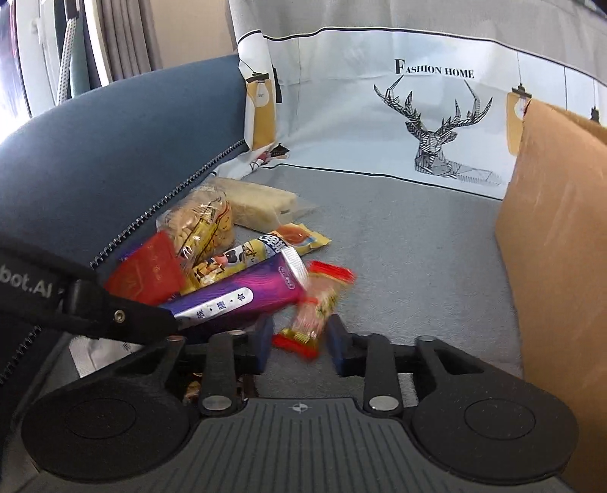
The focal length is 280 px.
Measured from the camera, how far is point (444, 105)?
34.2 cm

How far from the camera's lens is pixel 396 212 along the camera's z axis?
10.23 inches

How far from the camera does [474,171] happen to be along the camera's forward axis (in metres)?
0.317

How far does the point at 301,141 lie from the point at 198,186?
0.210m

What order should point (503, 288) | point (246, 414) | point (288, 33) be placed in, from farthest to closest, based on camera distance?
1. point (288, 33)
2. point (503, 288)
3. point (246, 414)

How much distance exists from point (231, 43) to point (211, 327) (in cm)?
77.0

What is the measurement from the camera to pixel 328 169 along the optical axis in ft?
1.116

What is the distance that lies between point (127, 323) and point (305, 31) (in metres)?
0.498

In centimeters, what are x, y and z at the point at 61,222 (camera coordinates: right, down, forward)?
(-17.9, -2.5, 15.5)

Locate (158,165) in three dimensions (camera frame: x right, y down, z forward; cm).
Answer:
(-14.2, -9.0, 24.7)

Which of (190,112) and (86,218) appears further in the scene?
(190,112)

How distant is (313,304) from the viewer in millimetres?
168

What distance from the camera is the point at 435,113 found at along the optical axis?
1.152 ft

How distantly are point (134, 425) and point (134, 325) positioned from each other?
66 mm

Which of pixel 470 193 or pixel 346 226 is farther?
pixel 470 193

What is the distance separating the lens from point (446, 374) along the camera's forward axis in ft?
0.211

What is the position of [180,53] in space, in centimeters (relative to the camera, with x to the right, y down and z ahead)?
(-36.7, -61.5, 64.5)

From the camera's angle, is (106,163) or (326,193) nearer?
(106,163)

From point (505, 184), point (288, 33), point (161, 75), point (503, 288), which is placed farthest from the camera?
point (288, 33)

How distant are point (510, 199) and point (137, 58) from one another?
0.942 metres

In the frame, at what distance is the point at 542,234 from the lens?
0.132 metres

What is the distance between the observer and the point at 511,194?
188 mm

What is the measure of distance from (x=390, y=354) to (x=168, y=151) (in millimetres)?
278
